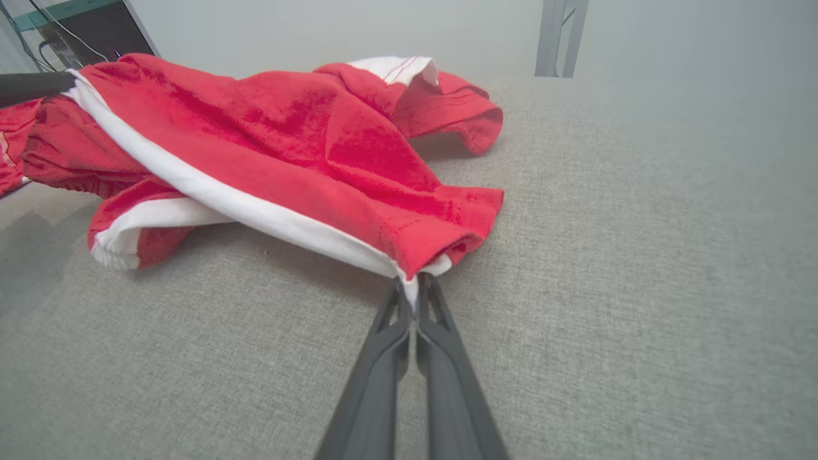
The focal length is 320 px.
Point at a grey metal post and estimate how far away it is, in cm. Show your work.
Location: (553, 38)
Endpoints: (540, 34), (580, 41)
Span in pixels = sqrt((580 - 540)^2 + (41 - 34)^2) = 41 px
Physical span ≈ 7.0 cm
Distance from the camera = focal length * physical span / span in pixels = 320 * 7.0 / 41 = 54.6 cm
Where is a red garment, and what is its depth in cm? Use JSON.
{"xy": [307, 140], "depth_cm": 16.9}
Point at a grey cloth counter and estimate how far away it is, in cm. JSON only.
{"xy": [607, 288], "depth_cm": 13.2}
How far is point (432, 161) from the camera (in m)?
0.211
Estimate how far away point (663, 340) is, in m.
0.116
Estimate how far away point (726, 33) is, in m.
0.440
